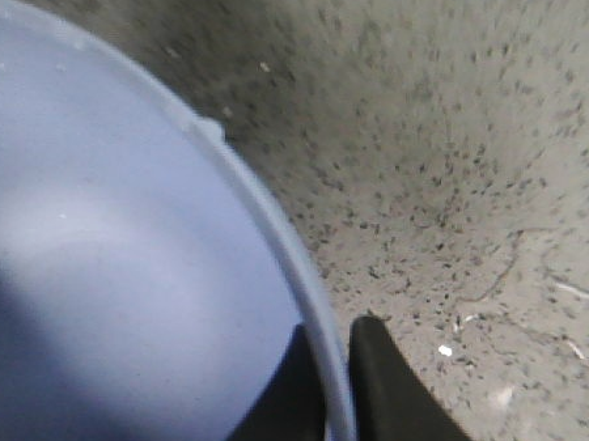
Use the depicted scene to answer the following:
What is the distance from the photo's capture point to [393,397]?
0.086 meters

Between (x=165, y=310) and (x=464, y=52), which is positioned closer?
(x=165, y=310)

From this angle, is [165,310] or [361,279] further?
[361,279]

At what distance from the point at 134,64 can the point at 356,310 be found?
0.344 ft

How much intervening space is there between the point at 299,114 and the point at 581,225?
0.093 meters

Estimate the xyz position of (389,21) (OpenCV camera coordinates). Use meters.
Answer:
(0.030, -0.063, 0.201)

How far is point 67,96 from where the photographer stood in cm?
13.1

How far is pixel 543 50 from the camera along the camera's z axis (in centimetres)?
18.9

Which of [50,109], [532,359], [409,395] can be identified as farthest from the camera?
[532,359]

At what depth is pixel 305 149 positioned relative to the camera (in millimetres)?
204

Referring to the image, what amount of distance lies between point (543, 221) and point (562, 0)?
68 millimetres

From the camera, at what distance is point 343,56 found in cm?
20.3

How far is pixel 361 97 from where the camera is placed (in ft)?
0.660

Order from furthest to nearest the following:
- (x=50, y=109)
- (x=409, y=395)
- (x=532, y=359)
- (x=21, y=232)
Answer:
1. (x=532, y=359)
2. (x=21, y=232)
3. (x=50, y=109)
4. (x=409, y=395)

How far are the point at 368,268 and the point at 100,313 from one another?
0.264ft

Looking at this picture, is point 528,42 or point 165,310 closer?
point 165,310

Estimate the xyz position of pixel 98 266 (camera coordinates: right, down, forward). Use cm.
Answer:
(-4.5, 1.1, 15.5)

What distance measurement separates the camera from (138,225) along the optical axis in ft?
0.493

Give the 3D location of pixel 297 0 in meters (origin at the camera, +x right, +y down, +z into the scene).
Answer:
(0.001, -0.072, 0.208)

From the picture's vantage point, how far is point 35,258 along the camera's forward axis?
0.156m

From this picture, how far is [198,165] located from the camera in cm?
13.5

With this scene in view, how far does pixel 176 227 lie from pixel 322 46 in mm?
89

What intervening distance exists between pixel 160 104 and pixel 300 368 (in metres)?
0.061
